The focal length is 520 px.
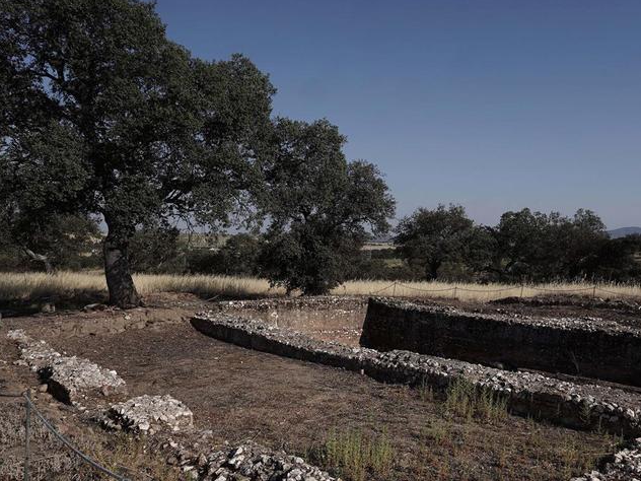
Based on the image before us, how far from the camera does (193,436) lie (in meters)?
7.19

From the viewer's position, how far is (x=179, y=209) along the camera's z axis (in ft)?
51.1

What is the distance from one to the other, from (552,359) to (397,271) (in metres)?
27.1

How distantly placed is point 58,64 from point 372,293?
15.2m

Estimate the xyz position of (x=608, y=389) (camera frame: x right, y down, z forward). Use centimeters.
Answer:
(490, 253, 811)

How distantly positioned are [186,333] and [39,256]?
22150mm

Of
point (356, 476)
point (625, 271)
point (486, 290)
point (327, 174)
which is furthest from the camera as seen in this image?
point (625, 271)

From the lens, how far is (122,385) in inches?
367

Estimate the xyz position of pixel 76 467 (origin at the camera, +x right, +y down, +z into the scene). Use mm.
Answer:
(-2566, 2451, 5877)

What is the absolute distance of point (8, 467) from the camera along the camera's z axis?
5.94 m

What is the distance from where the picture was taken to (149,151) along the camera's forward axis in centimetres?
1493

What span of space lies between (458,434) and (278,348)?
648 centimetres

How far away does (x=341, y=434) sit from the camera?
6998 mm

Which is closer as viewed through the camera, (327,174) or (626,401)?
(626,401)

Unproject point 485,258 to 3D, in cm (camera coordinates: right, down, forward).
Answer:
(1174, 128, 3546)

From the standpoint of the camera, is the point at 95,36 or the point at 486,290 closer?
the point at 95,36

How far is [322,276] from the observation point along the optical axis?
20919 millimetres

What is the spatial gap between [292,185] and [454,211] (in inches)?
767

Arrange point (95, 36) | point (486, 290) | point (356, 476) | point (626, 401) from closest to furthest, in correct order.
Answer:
point (356, 476)
point (626, 401)
point (95, 36)
point (486, 290)

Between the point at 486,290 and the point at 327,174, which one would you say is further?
the point at 486,290

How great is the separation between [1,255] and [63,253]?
4925 mm

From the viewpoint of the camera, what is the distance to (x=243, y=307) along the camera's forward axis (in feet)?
57.3

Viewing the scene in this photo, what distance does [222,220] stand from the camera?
15.5 meters
